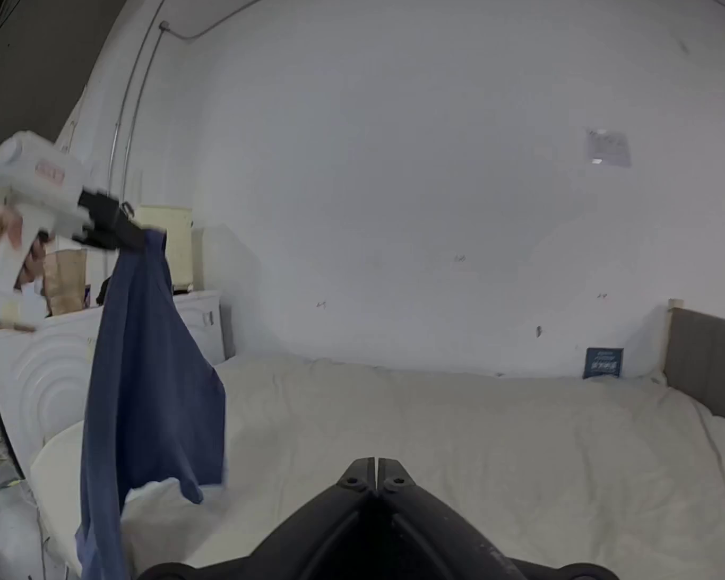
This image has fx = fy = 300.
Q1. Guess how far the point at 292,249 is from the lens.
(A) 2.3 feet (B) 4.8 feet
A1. (B)

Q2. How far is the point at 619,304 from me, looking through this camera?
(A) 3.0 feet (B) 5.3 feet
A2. (A)

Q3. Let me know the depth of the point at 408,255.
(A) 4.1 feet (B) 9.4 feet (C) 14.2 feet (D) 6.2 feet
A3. (A)

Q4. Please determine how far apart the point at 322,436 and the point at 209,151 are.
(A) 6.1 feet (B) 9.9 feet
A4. (A)

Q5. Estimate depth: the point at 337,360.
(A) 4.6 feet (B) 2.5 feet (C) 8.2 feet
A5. (A)

